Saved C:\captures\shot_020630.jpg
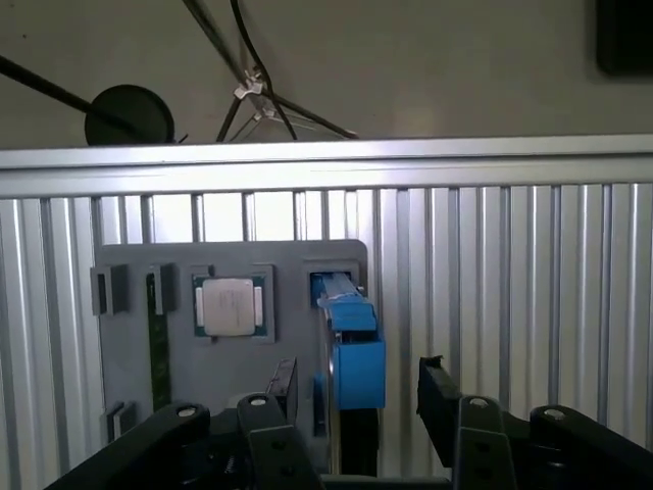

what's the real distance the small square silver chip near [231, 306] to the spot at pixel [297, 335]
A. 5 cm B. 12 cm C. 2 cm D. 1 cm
A

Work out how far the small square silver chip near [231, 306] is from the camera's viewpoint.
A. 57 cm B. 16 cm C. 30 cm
C

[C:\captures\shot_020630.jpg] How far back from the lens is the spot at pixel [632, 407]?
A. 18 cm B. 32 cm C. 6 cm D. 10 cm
B

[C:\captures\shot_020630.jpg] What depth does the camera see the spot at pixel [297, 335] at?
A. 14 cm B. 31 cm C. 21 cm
B

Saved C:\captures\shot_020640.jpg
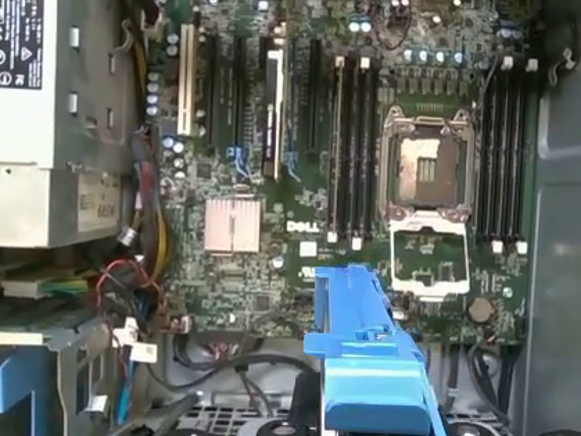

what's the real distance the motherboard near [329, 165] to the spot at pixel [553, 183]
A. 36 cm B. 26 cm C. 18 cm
C

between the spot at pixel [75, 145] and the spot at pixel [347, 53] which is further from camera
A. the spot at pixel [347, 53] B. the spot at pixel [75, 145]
A

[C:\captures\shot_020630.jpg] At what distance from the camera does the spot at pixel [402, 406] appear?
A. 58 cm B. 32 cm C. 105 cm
B

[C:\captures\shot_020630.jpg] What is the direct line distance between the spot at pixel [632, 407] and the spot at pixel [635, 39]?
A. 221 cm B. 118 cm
B

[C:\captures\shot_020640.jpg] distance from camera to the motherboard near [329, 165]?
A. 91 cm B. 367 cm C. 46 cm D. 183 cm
C

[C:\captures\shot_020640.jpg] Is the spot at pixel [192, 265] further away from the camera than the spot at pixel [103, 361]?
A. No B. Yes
B

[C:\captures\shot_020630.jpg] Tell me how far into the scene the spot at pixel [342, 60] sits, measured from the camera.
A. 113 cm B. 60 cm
A

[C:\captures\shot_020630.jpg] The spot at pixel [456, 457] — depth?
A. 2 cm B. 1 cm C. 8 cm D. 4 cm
C

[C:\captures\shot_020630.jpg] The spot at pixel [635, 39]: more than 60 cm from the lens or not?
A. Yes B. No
A

